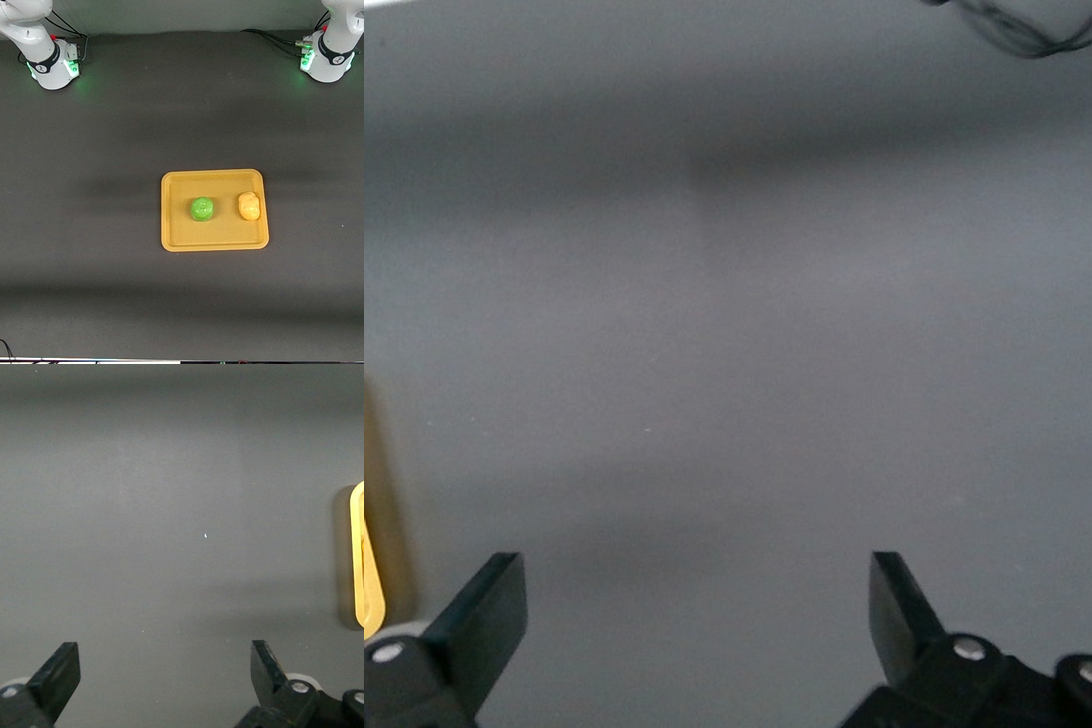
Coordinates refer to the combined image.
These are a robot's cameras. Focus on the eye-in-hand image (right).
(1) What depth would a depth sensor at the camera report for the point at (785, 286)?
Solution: I'd say 527 millimeters.
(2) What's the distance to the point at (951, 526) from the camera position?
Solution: Around 546 millimeters.
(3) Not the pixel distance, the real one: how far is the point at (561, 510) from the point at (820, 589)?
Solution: Straight line: 257 millimeters.
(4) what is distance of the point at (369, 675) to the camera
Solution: The point at (369, 675) sits about 98 millimeters away.
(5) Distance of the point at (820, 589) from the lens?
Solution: Depth: 557 millimeters.
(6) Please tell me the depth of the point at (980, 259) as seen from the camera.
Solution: About 517 millimeters from the camera.
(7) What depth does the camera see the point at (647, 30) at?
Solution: Roughly 507 millimeters from the viewpoint.
